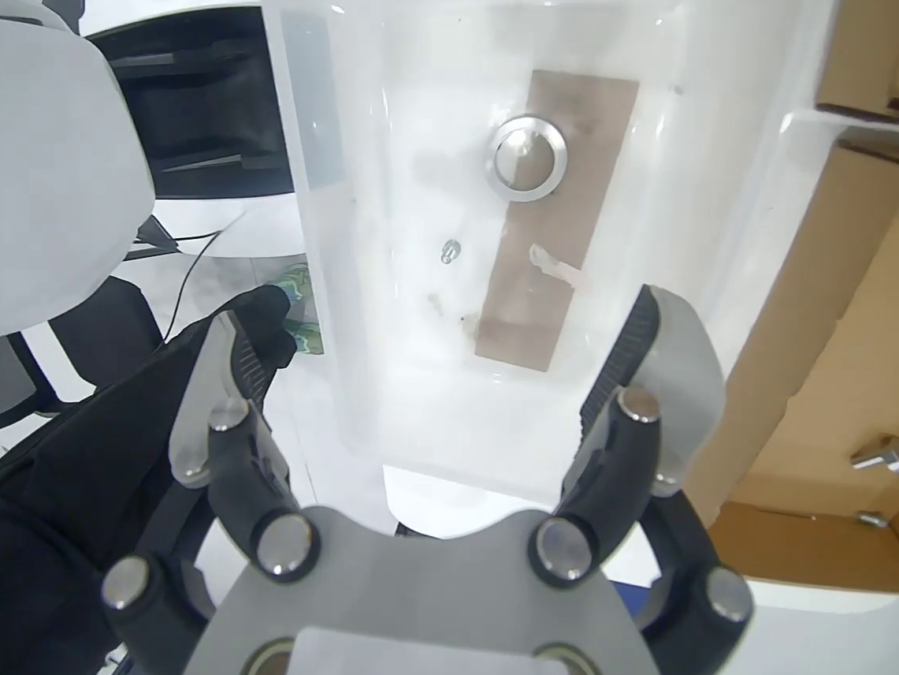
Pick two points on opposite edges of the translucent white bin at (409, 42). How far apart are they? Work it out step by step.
Actual size ~ 26.4 cm
Edge pixels: (304, 230), (763, 184)
Apparent size = sqrt((763 - 304)**2 + (230 - 184)**2) = 461 px
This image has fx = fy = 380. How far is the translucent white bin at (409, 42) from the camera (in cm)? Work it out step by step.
Depth = focal length * actual size / apparent size = 380 * 26.4 / 461 = 21.8 cm
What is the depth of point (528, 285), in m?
0.285
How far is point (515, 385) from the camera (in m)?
0.333
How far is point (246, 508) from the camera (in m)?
0.066
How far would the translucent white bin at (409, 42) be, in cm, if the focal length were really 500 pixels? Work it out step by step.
Depth = focal length * actual size / apparent size = 500 * 26.4 / 461 = 28.6 cm
